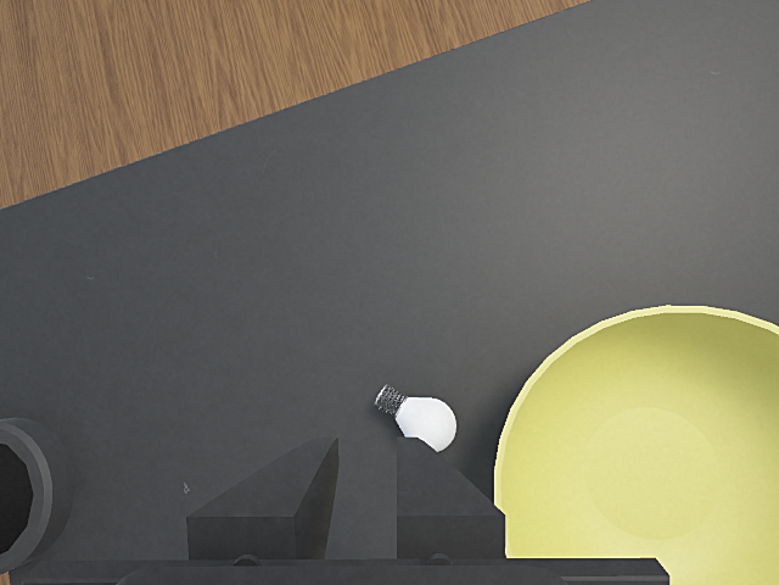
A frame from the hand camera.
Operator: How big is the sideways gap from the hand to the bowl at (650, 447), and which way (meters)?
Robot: Maybe 0.142 m to the right.
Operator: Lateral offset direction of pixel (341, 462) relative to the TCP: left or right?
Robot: Hmm, left.
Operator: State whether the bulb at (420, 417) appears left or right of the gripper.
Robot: Pretty sure it's right.
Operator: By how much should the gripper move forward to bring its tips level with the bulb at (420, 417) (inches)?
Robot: I'd say 3.7 in.
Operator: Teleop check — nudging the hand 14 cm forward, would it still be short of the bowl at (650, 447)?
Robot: Nope
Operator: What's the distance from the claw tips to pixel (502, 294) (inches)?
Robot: Pixel (502, 294) is 6.0 in away.
